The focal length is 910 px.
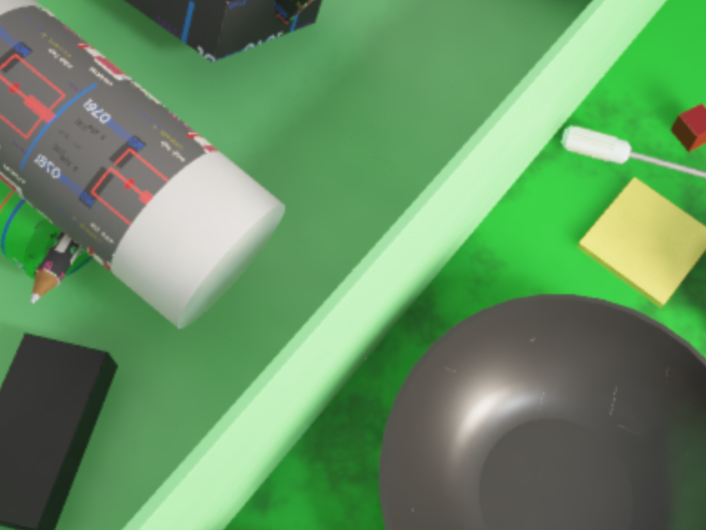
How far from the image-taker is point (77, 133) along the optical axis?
1.336 feet

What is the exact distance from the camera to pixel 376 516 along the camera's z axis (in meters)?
0.467

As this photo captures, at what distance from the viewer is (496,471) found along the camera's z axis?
0.471m

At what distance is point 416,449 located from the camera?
17.81 inches

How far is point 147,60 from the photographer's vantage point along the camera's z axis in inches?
22.79

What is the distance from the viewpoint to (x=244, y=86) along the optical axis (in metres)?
0.571

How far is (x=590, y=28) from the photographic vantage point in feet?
1.518

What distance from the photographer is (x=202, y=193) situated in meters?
0.408

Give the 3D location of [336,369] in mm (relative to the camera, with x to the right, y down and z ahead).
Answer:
(-8, 51, 457)
